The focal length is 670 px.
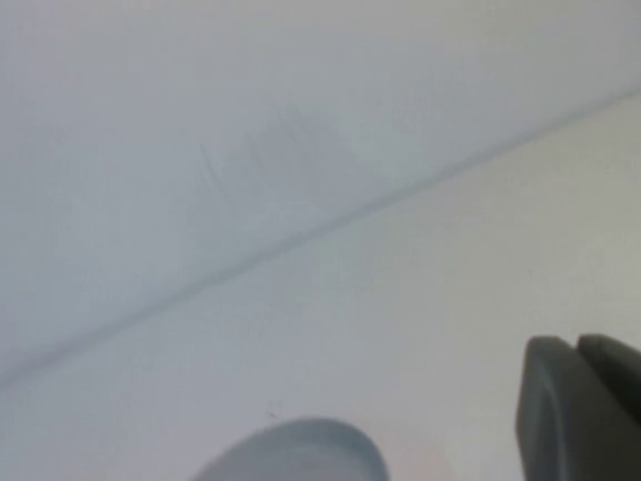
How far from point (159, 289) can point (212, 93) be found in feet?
0.73

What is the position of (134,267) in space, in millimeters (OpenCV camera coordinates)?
(-199, 29, 716)

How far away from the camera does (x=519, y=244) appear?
1.917ft

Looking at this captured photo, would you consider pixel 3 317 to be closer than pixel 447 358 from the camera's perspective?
No

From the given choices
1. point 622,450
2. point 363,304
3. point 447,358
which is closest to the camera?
point 622,450

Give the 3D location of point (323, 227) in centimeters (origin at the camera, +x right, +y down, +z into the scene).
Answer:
(0.4, -1.5, 75.0)

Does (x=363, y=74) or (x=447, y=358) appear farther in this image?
(x=363, y=74)

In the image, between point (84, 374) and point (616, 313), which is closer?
point (616, 313)

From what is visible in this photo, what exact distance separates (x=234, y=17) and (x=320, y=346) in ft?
1.03

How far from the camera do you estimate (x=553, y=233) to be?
58.0 centimetres

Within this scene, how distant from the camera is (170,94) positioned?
0.65 metres

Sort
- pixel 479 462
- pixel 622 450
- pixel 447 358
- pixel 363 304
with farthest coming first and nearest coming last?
1. pixel 363 304
2. pixel 447 358
3. pixel 479 462
4. pixel 622 450

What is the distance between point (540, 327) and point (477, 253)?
0.14m

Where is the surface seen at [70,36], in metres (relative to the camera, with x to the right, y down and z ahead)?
(-0.222, -0.182, 0.601)

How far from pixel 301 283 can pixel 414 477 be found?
1.010ft

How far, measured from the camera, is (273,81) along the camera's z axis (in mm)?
665

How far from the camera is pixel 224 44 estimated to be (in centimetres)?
63.6

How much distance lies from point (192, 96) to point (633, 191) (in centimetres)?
41.2

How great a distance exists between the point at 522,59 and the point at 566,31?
5.3cm

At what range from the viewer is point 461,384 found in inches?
17.85

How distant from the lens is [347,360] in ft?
1.75

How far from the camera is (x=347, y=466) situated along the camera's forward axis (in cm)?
42.7

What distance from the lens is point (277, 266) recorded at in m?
0.74
